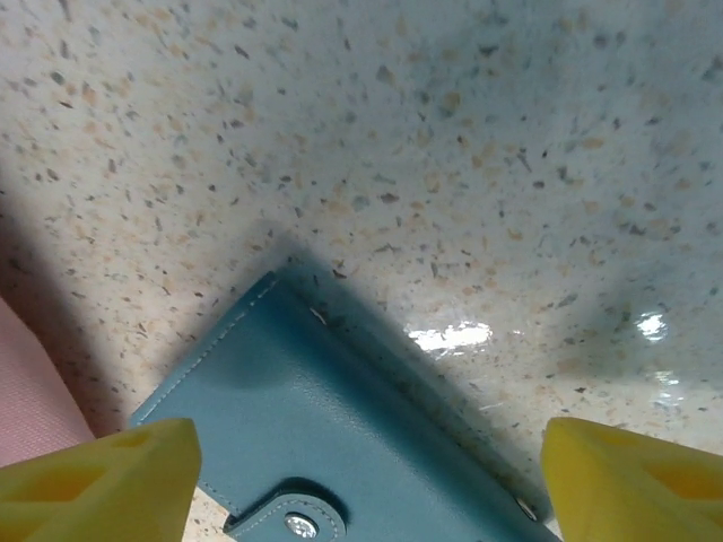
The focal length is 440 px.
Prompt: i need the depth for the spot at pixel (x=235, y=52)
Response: 91 mm.

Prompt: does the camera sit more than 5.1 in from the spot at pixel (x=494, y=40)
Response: No.

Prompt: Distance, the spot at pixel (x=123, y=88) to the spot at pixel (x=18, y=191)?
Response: 47 mm.

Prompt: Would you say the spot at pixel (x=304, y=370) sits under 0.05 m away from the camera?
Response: No.

